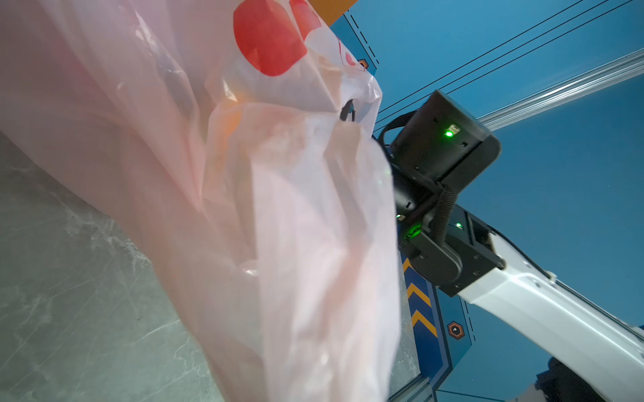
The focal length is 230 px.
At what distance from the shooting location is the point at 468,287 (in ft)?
0.678

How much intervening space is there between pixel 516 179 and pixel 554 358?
2.241 feet

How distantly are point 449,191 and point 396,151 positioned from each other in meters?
0.055

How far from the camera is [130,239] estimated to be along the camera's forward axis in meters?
0.219

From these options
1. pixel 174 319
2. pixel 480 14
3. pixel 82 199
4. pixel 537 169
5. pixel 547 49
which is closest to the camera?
pixel 82 199

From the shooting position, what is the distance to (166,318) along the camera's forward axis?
0.741ft

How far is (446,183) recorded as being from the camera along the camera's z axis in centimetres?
19.1

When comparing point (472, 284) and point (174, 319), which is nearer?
point (472, 284)

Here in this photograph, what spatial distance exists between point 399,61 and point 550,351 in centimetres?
62.8

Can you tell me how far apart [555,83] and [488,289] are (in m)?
0.840

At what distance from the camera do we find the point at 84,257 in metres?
0.192

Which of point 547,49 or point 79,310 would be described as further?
point 547,49

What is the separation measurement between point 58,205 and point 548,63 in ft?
3.357

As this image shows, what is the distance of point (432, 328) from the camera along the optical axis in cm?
73.8

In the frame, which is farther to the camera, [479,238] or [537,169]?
[537,169]

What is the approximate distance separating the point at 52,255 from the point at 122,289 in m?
0.056

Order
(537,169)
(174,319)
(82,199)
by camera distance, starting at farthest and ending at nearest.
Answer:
1. (537,169)
2. (174,319)
3. (82,199)

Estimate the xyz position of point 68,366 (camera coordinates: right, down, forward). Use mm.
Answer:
(-186, 120, 171)

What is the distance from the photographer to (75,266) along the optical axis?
18.7cm

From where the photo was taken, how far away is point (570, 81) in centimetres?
66.2

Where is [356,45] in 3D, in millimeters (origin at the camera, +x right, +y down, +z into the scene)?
(107, -360, 571)

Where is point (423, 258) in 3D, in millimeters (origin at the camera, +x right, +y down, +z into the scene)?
(97, 51, 200)

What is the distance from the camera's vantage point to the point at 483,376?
635 millimetres
